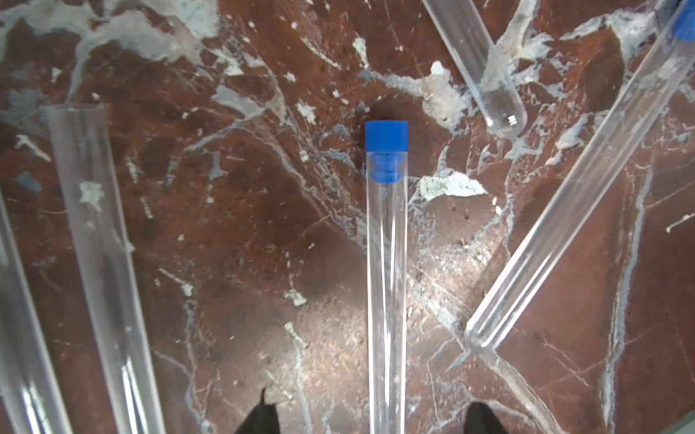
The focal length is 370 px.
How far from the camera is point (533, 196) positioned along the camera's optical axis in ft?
0.490

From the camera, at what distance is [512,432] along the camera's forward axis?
0.165 m

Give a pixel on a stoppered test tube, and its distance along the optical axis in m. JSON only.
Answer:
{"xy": [384, 286], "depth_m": 0.151}

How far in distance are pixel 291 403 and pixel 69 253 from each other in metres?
0.100

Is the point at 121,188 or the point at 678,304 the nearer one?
the point at 121,188

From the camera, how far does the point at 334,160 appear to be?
0.143 metres

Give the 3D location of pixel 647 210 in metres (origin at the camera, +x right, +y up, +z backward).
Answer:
(0.129, 0.003, -0.153)

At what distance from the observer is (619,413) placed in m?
0.167

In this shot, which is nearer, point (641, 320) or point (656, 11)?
point (656, 11)

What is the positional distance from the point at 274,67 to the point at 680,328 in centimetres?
20.6

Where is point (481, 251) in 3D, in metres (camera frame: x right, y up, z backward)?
(0.056, -0.013, -0.151)

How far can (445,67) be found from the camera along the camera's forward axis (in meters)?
0.139

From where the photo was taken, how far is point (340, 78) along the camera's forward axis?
13.8cm

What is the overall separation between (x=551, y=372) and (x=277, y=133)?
15.2 cm

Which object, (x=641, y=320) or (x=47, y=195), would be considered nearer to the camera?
(x=47, y=195)

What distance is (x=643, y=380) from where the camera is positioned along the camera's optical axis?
16.5 cm

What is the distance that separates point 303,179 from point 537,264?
10.2 centimetres

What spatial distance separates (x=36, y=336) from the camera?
0.146 m
